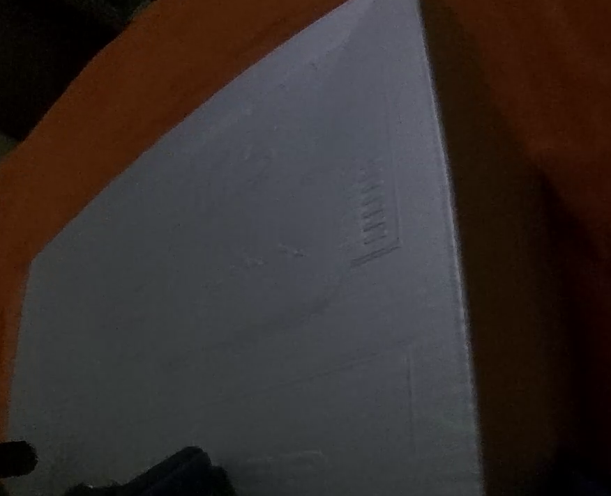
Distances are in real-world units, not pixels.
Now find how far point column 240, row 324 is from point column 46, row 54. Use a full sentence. Between point column 46, row 54 and point column 240, row 324, the distance is 67.4 inches.
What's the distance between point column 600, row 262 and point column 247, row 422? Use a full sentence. Between point column 600, row 262 and point column 247, row 422, the distance is 7.8 inches.
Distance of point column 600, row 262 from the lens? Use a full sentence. Point column 600, row 262 has a depth from the camera of 9.1 inches.
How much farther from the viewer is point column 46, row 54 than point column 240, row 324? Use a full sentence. Taking point column 240, row 324 as the reference, point column 46, row 54 is farther away by 52.5 inches.
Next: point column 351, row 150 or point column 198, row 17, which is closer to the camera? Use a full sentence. For point column 351, row 150 versus point column 198, row 17, closer to the camera is point column 351, row 150.
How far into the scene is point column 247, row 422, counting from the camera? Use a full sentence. As far as I can tell, point column 247, row 422 is 4.9 inches from the camera.
